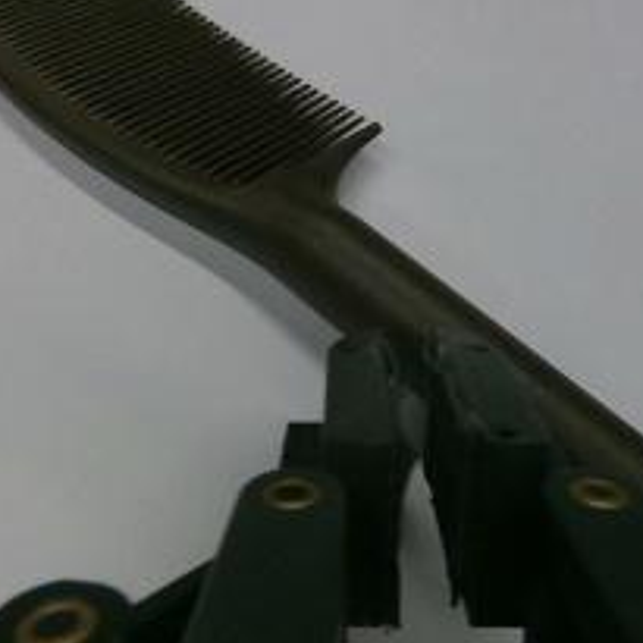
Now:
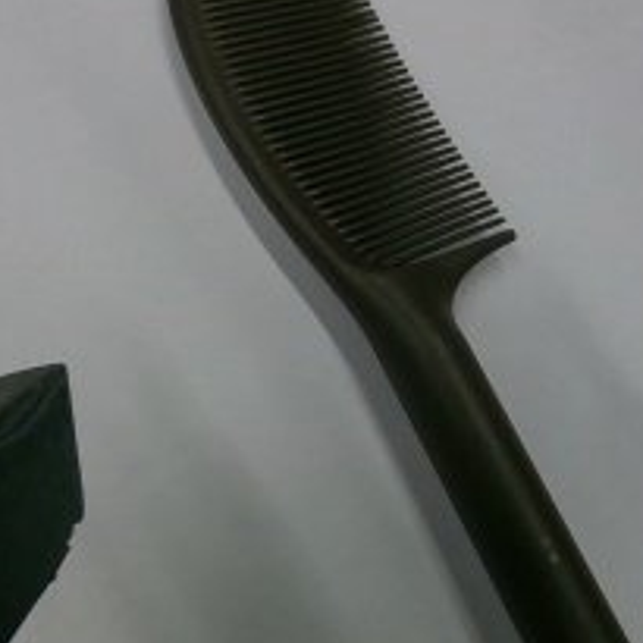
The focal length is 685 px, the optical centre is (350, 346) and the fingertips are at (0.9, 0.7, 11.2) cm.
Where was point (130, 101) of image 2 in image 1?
out of view
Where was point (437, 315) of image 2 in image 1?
[317, 203]
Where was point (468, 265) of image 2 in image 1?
[342, 162]
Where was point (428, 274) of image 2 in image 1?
[295, 174]
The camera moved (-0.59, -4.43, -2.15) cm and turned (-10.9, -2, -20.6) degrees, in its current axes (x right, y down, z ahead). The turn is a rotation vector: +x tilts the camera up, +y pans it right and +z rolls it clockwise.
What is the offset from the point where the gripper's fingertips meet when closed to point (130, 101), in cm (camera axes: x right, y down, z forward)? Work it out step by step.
In image 1: out of view, so can't triangulate
Depth by eye: about 15.4 cm
Right of the camera = (x - centre x) * depth / focal length = (130 - 350) * 15.4 / 685 = -4.9 cm
Down from the camera = (y - centre y) * depth / focal length = (101 - 346) * 15.4 / 685 = -5.5 cm
From the fingertips = (right, down, depth) - fingertips = (-4.9, -5.5, 15.4) - (0.9, 0.7, 11.2) = (-5.8, -6.2, 4.2) cm
Between the fingers? no
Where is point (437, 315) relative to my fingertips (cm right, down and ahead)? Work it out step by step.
In image 1: (317, 203)
Lens distortion: small
With the camera's turn undone = (317, 203) rotated by (10.9, 2, 20.6) degrees = (419, 64)
Disparity in y = 64 - 315 = -251 px
Pixels from centre = 64 - 346 = -282 px
Depth = (focal length * move down - pixels from centre * move ahead) / disparity = (685 * (-4.43) - (-282) * (-2.15)) / (-251) = (-3034.55 - 606.3) / (-251) = -3640.85 / (-251) = 14.5 cm
Right of the camera = (x - centre x) * depth / focal length = (437 - 350) * 14.5 / 685 = 1.8 cm
Down from the camera = (y - centre y) * depth / focal length = (315 - 346) * 14.5 / 685 = -0.7 cm
From the fingertips = (right, down, depth) - fingertips = (1.8, -0.7, 14.5) - (0.9, 0.7, 11.2) = (0.9, -1.4, 3.3) cm
Between the fingers? no
